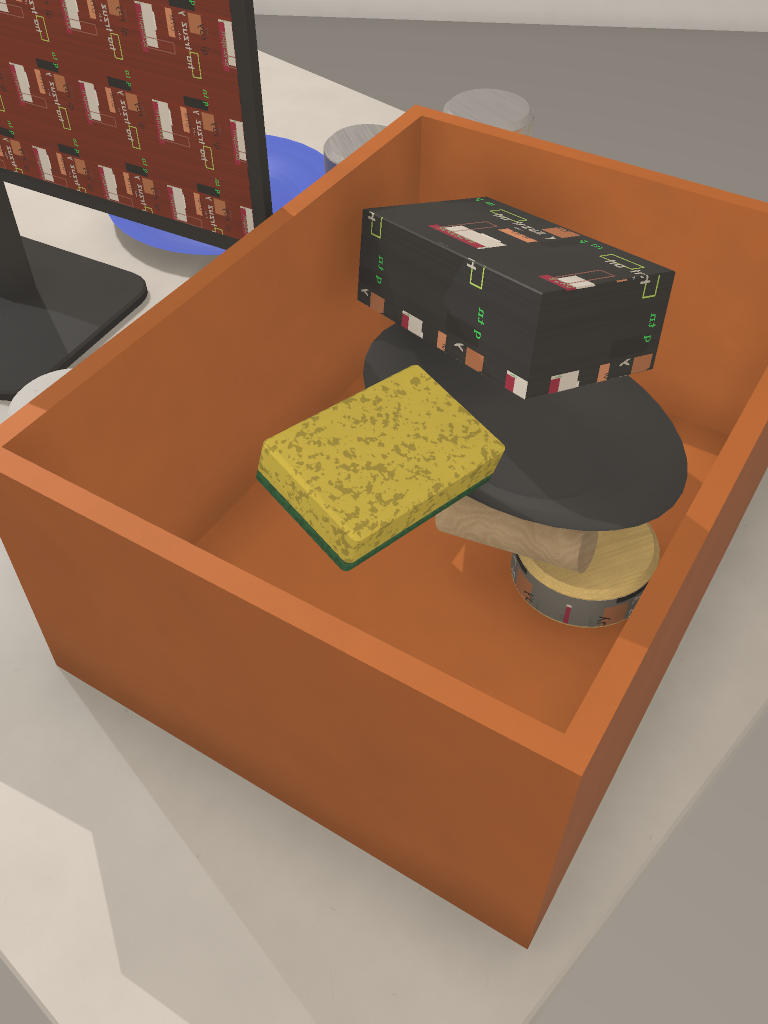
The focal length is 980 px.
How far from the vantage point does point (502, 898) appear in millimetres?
436

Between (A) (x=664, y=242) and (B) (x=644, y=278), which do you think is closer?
(B) (x=644, y=278)

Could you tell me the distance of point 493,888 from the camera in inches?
17.09

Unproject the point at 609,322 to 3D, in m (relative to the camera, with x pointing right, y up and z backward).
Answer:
(0.125, 0.105, -0.543)

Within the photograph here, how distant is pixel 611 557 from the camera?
1.869 feet

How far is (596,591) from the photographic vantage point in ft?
1.818

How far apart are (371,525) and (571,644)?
0.589ft

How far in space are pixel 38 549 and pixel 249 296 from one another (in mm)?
194

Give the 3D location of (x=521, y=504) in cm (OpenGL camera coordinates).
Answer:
(7.6, 0.4, -54.4)

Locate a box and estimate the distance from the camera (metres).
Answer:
(513,293), 0.521 metres

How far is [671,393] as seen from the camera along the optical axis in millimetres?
694

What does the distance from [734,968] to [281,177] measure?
3.296 ft

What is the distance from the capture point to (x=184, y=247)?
0.828 meters

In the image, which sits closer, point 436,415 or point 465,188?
point 436,415

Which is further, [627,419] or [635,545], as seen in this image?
[627,419]

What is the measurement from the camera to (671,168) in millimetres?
2381

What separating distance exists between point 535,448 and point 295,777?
24.7 cm

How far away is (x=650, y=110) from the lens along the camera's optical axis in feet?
8.487

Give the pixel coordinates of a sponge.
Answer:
(378,465)
